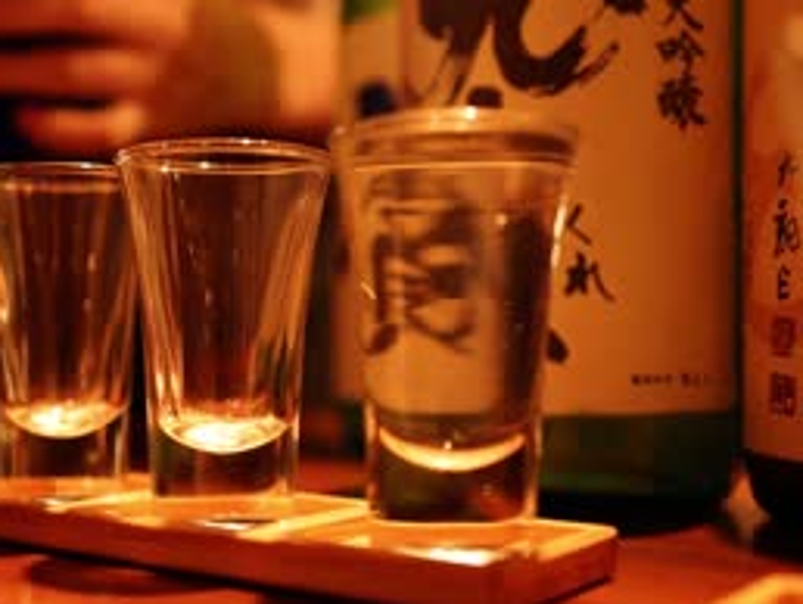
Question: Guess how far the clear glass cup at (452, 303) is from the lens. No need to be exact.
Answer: 394 mm

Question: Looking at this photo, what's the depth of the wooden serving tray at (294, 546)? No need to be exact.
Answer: 408 mm

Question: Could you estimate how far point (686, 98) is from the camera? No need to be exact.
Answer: 490 mm

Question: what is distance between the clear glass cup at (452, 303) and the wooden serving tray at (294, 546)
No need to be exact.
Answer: 63 mm

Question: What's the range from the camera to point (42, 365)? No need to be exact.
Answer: 489 mm

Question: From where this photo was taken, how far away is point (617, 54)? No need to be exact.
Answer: 483 mm

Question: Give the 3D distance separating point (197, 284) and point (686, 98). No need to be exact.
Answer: 142 mm

